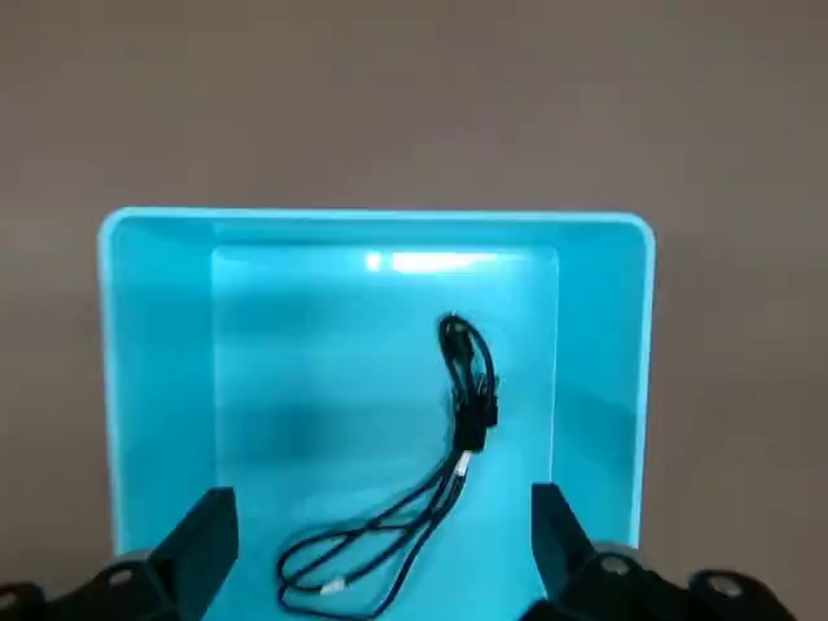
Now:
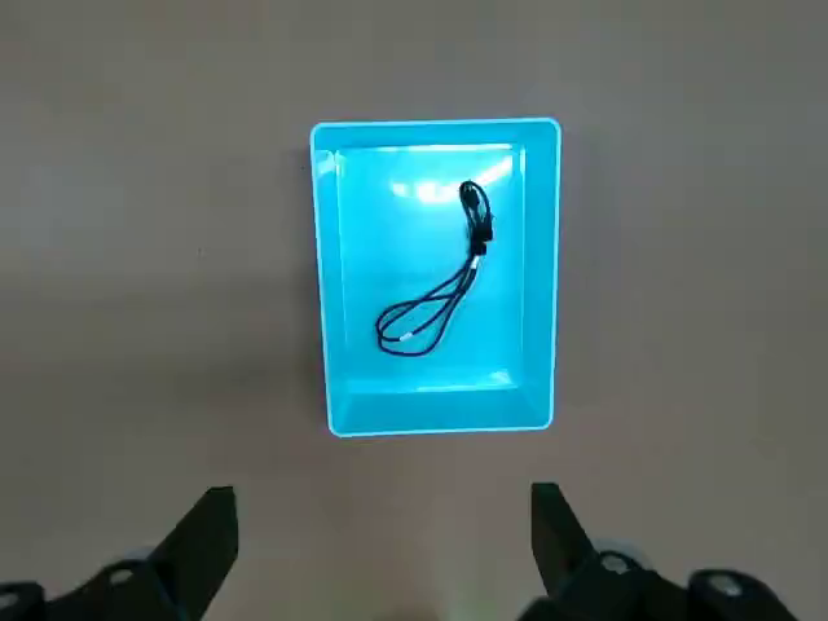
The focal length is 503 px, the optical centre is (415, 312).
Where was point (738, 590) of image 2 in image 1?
on the gripper
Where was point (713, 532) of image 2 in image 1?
out of view
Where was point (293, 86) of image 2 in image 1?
[134, 125]
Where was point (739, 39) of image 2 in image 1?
out of view
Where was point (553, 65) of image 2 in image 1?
[609, 109]
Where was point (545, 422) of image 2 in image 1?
out of view
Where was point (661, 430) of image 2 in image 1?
out of view
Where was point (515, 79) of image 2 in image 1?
[542, 131]
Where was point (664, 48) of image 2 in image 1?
[808, 88]
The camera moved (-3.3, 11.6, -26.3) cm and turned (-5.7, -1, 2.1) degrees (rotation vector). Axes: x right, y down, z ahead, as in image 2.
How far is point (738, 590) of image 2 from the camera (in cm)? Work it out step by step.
Same point in image 1: it moves with the camera, so can't triangulate
Estimated depth ≈ 8.6 cm
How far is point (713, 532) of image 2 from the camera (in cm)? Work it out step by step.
Same point in image 1: out of view, so can't triangulate
Estimated depth ≈ 67.9 cm
